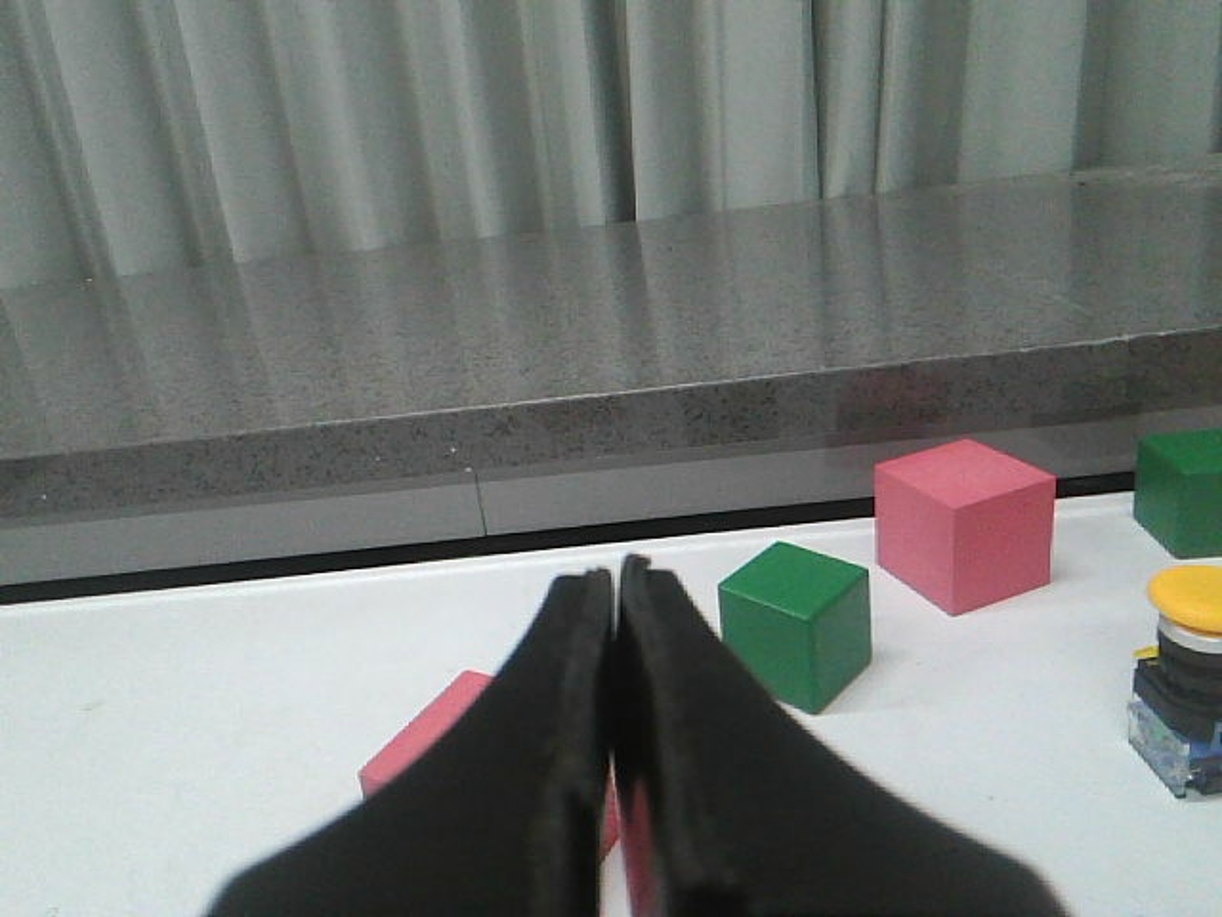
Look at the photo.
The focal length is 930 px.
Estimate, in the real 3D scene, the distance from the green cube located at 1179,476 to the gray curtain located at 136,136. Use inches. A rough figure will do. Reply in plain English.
roughly 44 inches
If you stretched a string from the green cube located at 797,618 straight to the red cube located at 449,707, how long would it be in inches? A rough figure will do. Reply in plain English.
They're about 6 inches apart.
